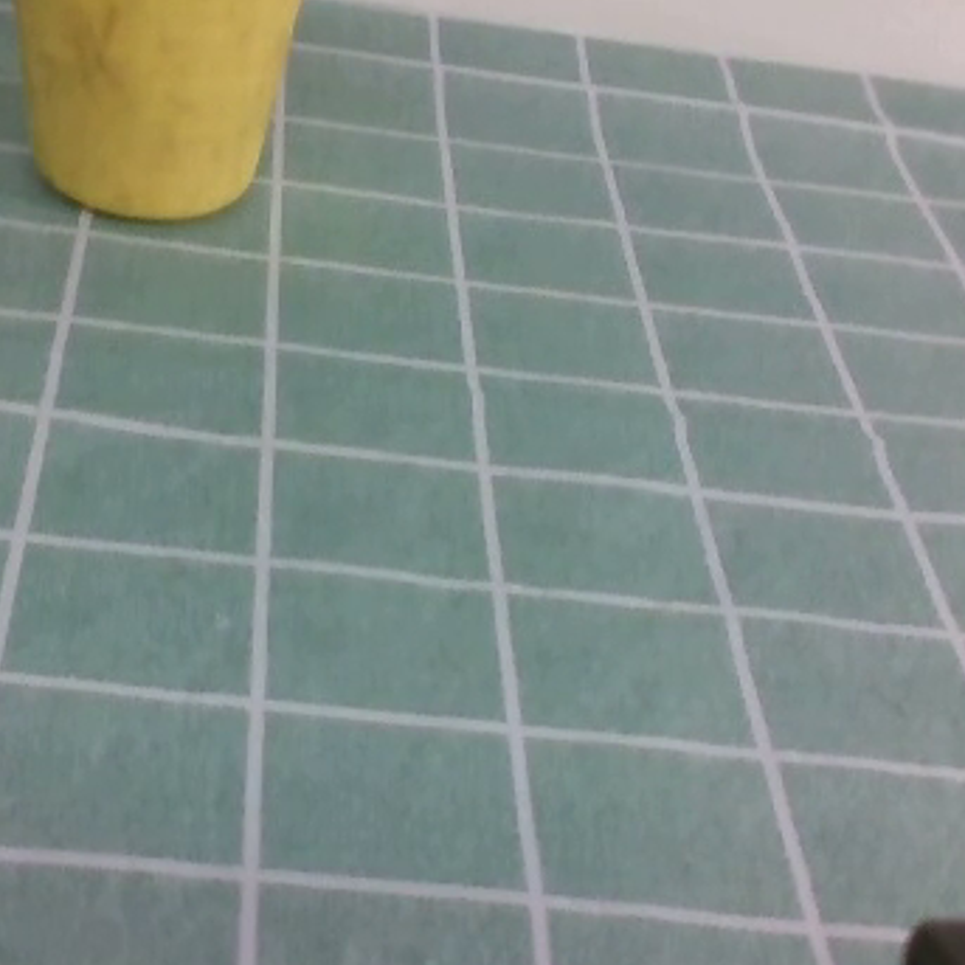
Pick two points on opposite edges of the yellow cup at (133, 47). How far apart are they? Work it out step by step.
True size ≈ 6.5 cm
Edge pixels: (23, 47), (288, 47)
Apparent size = 288 − 23 = 265 px
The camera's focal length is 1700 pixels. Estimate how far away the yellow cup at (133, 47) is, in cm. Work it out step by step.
Depth = focal length × true size / apparent size = 1700 × 6.5 / 265 = 41.7 cm
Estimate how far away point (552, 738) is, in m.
0.32
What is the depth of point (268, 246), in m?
0.45
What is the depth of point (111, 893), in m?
0.28
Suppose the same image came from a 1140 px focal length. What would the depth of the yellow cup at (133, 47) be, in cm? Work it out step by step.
Depth = focal length × true size / apparent size = 1140 × 6.5 / 265 = 28.0 cm
